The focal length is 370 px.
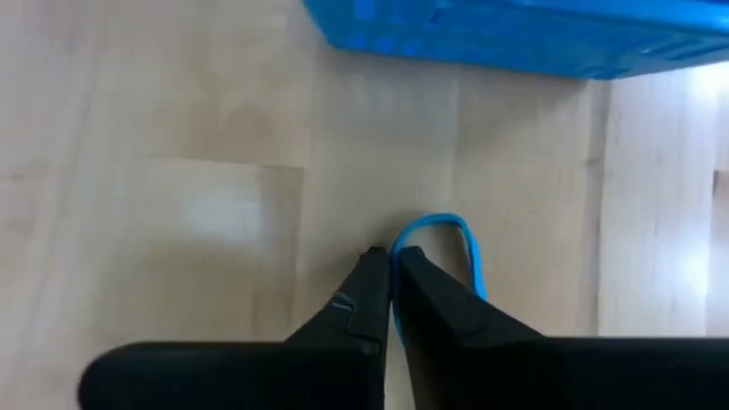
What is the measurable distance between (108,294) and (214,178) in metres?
0.042

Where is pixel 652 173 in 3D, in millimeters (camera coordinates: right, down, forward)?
(89, -9, 113)

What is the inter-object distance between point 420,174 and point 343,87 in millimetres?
33

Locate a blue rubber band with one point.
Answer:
(449, 246)

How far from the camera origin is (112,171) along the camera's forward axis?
0.100 meters

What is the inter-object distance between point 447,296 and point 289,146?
0.059 meters

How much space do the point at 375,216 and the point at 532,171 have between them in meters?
0.049

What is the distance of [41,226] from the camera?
98 mm

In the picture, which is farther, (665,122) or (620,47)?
(665,122)

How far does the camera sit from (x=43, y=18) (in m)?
0.099

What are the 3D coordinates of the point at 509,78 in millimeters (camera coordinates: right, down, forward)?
(44, -37, 109)

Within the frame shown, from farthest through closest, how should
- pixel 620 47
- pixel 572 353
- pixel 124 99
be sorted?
pixel 124 99 > pixel 620 47 > pixel 572 353

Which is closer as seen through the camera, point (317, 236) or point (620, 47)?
point (620, 47)

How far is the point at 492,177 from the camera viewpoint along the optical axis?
0.356 feet

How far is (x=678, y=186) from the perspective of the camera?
0.372 ft

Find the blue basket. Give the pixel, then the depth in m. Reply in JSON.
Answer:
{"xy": [514, 33], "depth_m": 0.072}

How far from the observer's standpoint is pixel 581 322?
0.110 meters

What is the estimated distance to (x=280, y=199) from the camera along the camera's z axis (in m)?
0.104

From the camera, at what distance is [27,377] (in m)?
0.097
